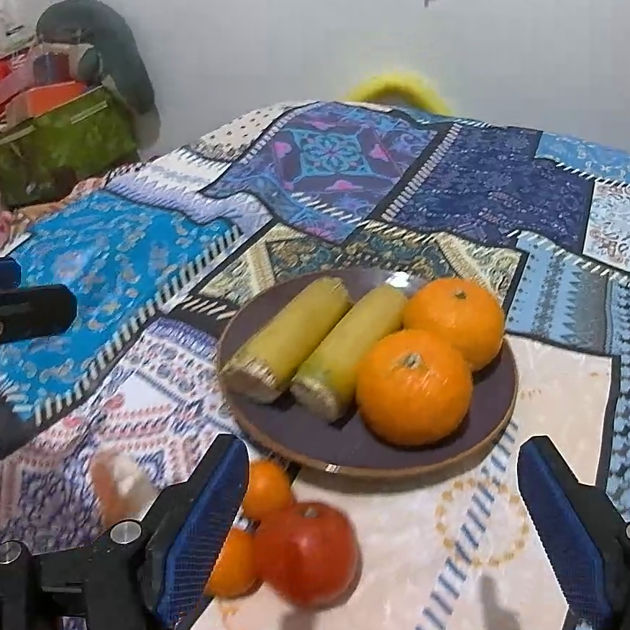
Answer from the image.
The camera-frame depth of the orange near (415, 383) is 222 mm.
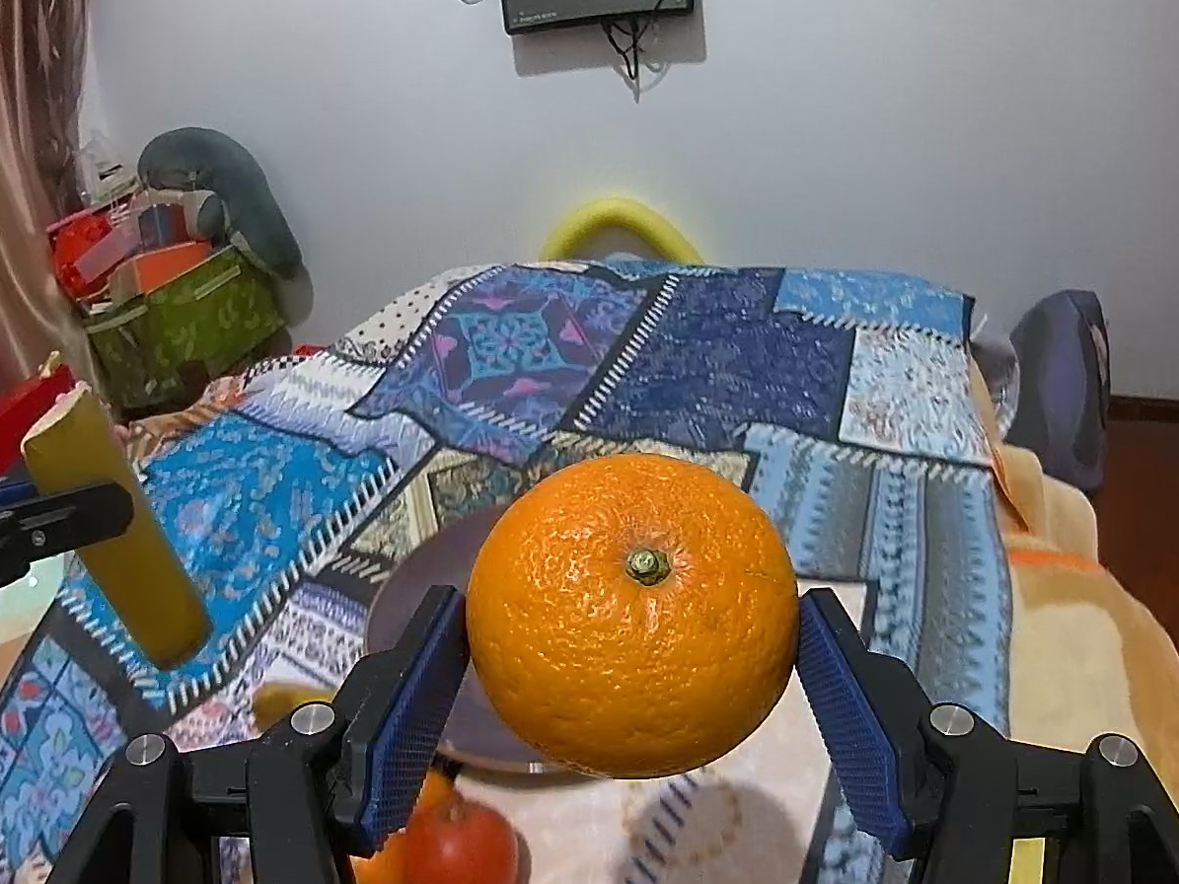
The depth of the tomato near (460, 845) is 189 mm.
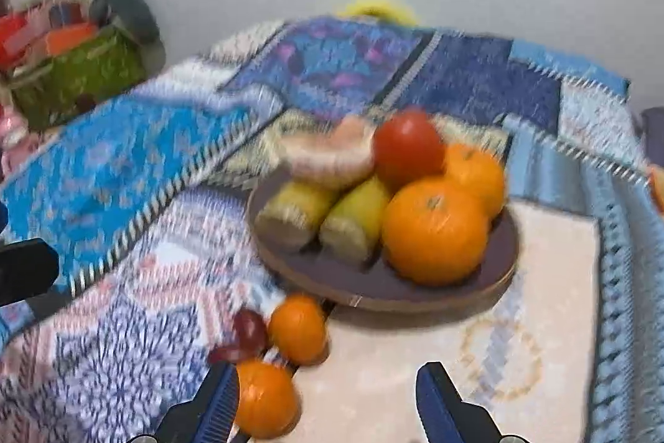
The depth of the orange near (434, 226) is 199 mm.
